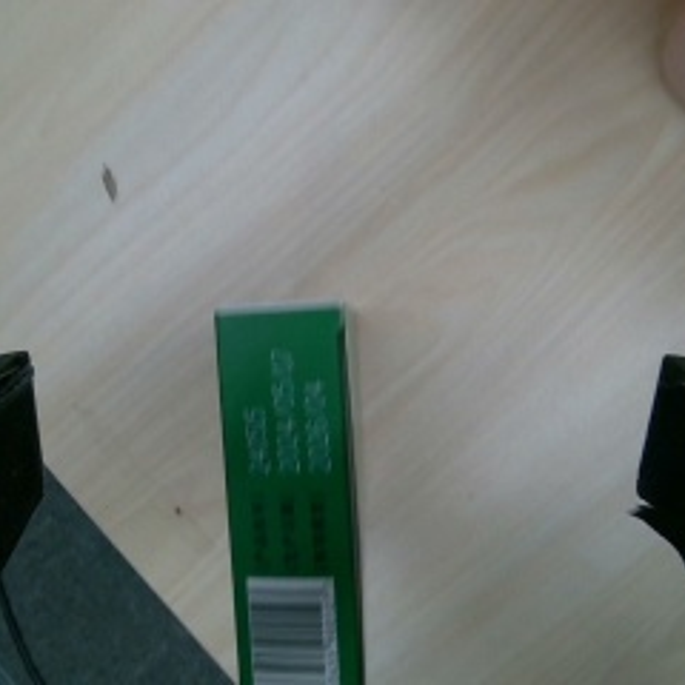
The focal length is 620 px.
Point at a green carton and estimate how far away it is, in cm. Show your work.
Position in the image: (289, 500)
Endpoints: (230, 499), (352, 492)
Apparent size = sqrt((352 - 230)**2 + (499 - 492)**2) = 122 px
Real size ~ 2.6 cm
Depth = focal length * real size / apparent size = 620 * 2.6 / 122 = 13.2 cm
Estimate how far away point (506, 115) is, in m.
0.259
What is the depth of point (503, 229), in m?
0.261
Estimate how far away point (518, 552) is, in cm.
26.6
